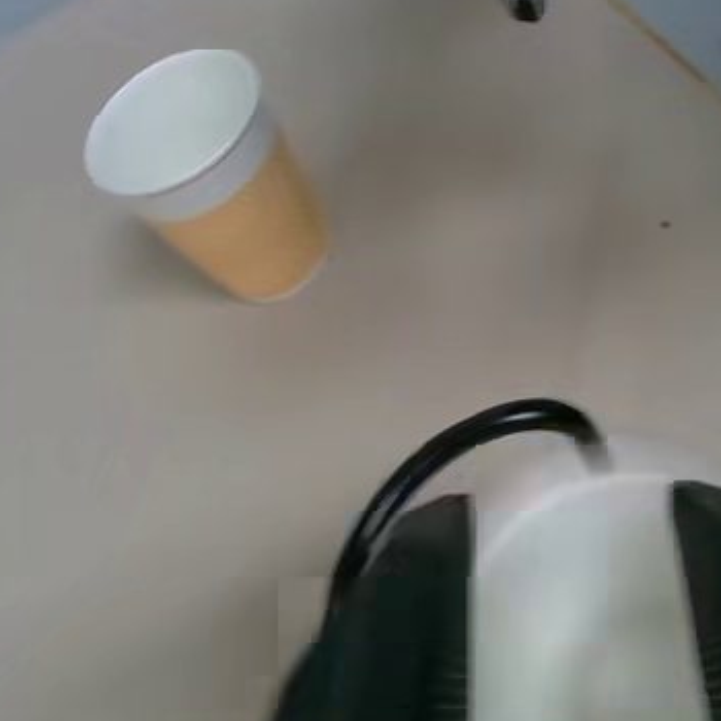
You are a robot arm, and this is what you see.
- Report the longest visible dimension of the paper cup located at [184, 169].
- 0.09 meters
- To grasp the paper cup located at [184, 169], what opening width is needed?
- 0.06 meters
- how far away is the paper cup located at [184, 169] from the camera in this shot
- 0.29 meters
